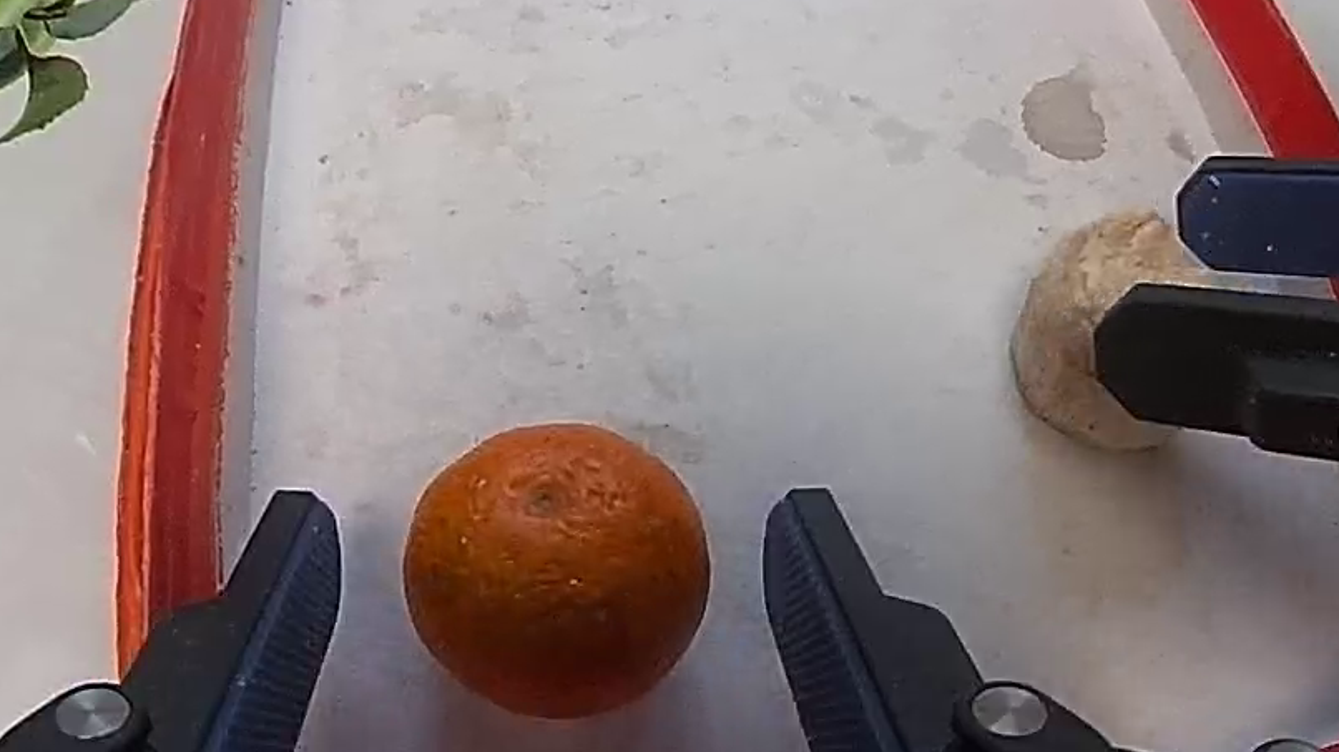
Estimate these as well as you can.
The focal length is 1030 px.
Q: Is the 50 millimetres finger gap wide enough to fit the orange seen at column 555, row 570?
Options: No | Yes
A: Yes
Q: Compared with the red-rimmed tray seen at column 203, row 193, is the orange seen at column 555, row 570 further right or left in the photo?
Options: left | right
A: right
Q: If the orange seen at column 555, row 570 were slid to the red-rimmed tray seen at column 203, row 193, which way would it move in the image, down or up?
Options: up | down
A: up
